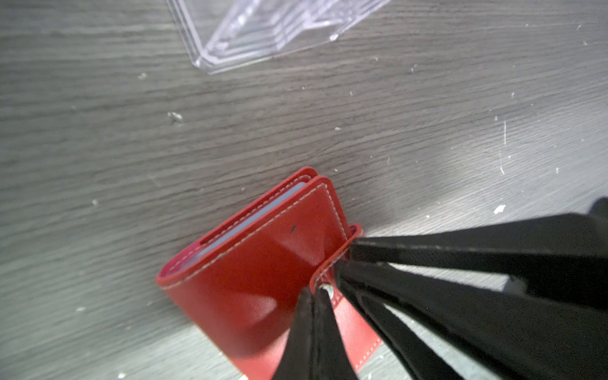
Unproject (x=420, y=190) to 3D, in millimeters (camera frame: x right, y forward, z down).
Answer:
(70, 134, 4)

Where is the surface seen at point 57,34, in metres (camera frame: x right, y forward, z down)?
(-0.077, 0.065, -0.042)

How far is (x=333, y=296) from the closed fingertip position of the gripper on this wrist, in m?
0.014

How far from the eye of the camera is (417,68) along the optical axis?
11.6cm

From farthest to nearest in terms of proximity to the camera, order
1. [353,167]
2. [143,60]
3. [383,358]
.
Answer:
[383,358], [353,167], [143,60]

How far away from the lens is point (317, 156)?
0.340 feet

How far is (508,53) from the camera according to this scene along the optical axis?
0.140m

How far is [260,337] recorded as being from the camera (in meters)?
0.090

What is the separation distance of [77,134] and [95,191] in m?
0.018

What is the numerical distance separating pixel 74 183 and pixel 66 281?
0.112 ft

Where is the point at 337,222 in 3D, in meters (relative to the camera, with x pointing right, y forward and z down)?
(0.013, 0.099, 0.017)

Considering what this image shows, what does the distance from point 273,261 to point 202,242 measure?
0.097 feet

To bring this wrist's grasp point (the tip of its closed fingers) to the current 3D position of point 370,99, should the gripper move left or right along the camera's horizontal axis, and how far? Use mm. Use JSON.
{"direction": "right", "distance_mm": 32}

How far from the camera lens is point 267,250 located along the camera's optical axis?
87 mm

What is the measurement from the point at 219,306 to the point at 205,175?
0.048 metres

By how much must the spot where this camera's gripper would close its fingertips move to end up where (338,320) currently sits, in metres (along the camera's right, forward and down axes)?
(0.015, 0.009, 0.012)

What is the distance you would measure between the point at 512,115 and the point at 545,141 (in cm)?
5.5

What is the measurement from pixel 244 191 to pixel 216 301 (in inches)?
1.64

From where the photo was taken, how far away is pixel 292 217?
90mm

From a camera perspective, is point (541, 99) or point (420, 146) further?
point (541, 99)

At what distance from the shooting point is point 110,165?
7.5cm

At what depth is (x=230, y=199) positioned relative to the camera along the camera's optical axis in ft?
0.303

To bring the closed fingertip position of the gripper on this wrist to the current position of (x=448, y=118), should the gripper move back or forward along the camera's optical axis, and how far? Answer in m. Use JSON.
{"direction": "forward", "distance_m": 0.037}

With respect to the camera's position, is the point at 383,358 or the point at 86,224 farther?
the point at 383,358

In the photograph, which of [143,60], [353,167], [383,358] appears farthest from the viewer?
[383,358]

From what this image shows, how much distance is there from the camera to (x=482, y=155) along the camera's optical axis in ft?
0.489

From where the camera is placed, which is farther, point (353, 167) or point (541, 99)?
point (541, 99)
